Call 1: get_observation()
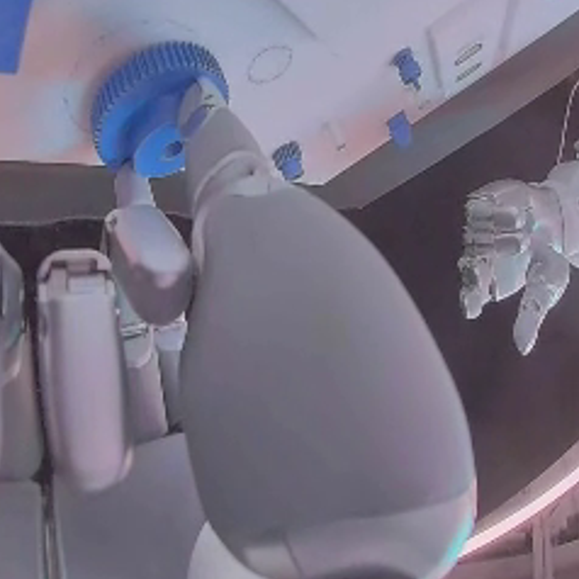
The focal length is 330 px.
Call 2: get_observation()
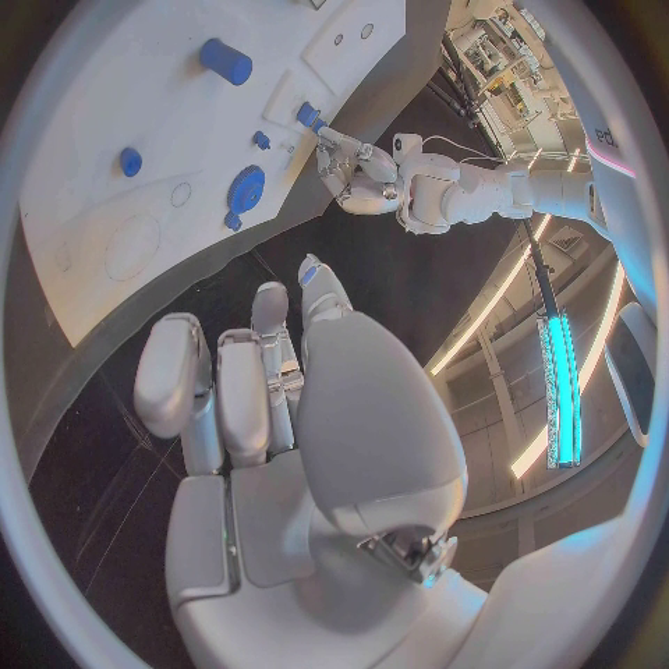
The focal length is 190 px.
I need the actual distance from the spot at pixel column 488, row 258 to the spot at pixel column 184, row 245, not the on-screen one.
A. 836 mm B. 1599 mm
B.
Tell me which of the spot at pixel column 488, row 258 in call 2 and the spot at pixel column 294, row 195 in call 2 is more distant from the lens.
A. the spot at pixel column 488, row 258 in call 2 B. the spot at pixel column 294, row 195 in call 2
A.
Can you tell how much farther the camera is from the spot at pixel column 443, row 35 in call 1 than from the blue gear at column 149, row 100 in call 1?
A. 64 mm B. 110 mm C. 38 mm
A.
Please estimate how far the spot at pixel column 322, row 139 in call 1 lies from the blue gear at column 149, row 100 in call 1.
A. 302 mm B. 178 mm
B.
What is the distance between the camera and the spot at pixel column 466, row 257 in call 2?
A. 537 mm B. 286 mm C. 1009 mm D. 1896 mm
C.
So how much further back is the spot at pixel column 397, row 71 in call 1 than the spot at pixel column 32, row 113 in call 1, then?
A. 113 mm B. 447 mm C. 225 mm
A.
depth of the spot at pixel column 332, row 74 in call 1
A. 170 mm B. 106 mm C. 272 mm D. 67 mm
A.
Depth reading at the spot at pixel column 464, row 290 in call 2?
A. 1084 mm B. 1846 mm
A.
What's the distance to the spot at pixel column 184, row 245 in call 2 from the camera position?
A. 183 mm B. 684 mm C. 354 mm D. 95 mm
A.
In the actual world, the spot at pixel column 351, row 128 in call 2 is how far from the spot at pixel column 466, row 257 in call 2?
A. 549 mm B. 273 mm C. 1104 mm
C.
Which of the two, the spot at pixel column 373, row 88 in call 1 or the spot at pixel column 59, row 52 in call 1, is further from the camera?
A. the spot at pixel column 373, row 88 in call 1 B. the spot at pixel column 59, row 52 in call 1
A.
